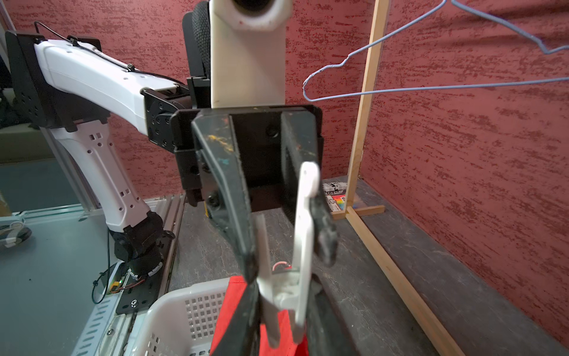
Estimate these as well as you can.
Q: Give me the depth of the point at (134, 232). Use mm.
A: Its depth is about 412 mm.
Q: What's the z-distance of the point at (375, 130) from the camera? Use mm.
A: 782 mm from the camera.
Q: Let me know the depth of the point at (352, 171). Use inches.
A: 22.5 in, roughly.
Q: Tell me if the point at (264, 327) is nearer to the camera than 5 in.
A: Yes.
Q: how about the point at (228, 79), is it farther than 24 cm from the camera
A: No.
